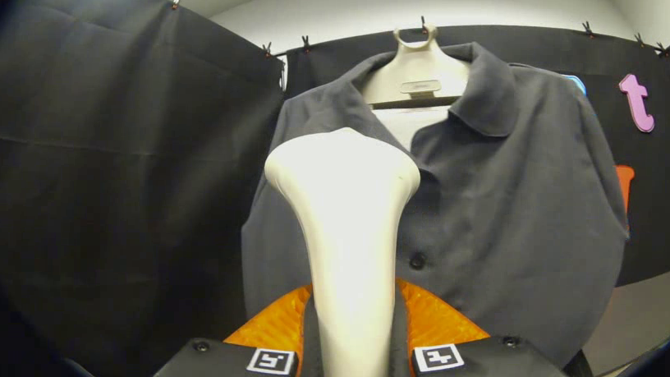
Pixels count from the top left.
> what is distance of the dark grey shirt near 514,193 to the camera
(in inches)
8.6
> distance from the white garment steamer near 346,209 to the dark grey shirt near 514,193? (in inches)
7.5
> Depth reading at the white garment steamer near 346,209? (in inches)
5.1
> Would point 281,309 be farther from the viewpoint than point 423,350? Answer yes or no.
Yes
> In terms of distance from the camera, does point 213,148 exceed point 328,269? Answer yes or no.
Yes
